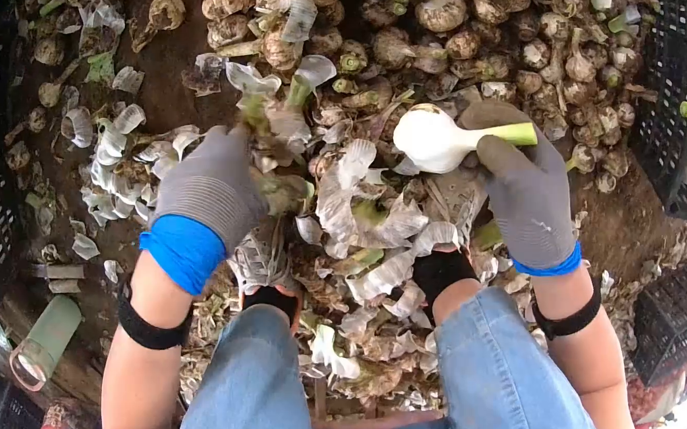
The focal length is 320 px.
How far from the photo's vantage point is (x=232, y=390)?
20.4 cm

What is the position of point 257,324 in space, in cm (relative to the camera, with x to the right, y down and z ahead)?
(-7.9, 9.8, 26.7)

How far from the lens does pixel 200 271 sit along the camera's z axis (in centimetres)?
18.9

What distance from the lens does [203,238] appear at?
0.618ft

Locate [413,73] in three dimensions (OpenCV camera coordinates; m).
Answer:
(0.087, -0.180, 0.367)

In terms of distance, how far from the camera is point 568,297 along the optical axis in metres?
0.21

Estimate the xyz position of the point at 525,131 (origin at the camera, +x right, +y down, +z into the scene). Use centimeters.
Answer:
(12.4, -5.9, 18.6)

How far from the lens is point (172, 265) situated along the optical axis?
179 mm

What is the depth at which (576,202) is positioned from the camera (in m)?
0.49

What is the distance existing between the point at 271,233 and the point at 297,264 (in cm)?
6.2

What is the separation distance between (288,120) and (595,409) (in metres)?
0.45

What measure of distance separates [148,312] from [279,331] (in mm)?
133

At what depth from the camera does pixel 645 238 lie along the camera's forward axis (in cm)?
54.1

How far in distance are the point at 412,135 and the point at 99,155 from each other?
0.37 metres

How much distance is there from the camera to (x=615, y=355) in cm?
20.5

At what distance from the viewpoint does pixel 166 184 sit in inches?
8.47
